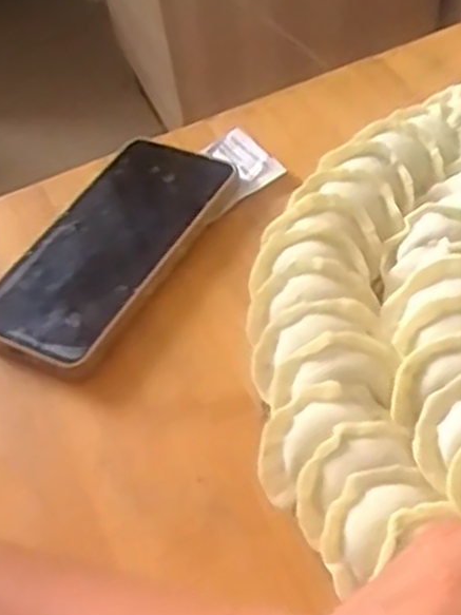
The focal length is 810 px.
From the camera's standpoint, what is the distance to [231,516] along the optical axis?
1.165ft

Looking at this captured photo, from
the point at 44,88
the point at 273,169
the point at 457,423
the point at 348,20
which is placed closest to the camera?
the point at 457,423

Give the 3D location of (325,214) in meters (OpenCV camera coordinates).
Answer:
(0.050, -0.048, 0.424)

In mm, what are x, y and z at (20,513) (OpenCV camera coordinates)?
(-97, 96, 377)

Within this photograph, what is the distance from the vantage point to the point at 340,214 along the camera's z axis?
0.42m

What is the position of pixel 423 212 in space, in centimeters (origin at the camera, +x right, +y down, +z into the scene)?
(9.9, -4.9, 41.5)

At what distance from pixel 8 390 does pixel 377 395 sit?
186 mm

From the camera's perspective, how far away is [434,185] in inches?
17.10

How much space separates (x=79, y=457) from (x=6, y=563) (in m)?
0.09

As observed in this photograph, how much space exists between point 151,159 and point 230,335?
0.14 meters

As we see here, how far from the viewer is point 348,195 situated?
0.43 m

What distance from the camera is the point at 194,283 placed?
44.5 centimetres

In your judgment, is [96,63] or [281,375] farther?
[96,63]

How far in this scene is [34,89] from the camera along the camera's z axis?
171.7 cm

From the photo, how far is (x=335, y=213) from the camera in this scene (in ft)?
1.39

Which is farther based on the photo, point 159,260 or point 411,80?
point 411,80

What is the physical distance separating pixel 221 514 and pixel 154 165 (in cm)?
22.7

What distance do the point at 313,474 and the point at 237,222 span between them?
0.19 meters

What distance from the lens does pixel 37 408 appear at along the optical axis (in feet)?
1.34

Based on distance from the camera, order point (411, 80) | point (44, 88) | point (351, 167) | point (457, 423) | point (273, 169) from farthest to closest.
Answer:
point (44, 88)
point (411, 80)
point (273, 169)
point (351, 167)
point (457, 423)

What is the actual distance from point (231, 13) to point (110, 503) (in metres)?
0.85

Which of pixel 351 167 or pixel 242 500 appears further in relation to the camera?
pixel 351 167

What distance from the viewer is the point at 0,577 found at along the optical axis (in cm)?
29.3
